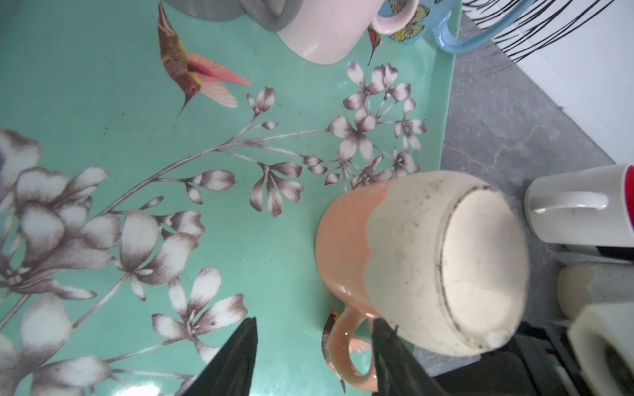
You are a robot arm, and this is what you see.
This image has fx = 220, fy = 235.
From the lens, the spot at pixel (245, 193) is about 15.1 cm away.
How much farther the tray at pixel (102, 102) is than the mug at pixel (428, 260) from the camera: 3.7 cm.
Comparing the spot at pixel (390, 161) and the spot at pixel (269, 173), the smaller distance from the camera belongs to the spot at pixel (269, 173).
